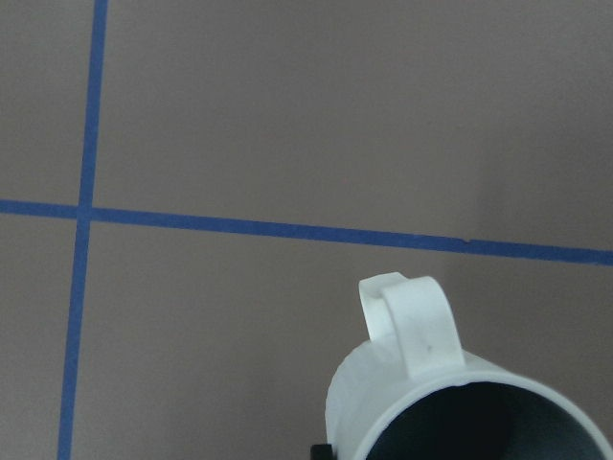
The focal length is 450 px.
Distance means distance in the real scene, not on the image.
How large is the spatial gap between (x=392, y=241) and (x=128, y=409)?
0.716 feet

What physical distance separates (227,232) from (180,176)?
52mm

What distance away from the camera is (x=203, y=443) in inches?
12.14

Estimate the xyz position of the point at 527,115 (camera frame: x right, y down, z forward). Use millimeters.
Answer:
(148, -79, 298)

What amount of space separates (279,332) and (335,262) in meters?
0.062

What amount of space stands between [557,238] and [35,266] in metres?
0.363

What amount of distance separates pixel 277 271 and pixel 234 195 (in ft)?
0.199

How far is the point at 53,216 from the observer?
319 mm

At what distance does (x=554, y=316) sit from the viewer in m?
0.295

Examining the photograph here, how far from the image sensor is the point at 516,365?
0.296m

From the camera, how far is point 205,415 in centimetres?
30.9

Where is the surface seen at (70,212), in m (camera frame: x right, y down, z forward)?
(-0.169, -0.015, 0.318)

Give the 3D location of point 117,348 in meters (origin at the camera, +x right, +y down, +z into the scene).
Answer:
(-0.134, 0.082, 0.314)

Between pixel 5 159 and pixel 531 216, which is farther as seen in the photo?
pixel 5 159

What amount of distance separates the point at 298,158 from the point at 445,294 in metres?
0.136

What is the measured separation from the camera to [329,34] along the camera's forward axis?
308 millimetres

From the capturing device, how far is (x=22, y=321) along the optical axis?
319 millimetres

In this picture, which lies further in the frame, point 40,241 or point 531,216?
point 40,241

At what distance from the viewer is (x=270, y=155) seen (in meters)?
0.309

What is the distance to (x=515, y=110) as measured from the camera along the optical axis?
0.299 metres
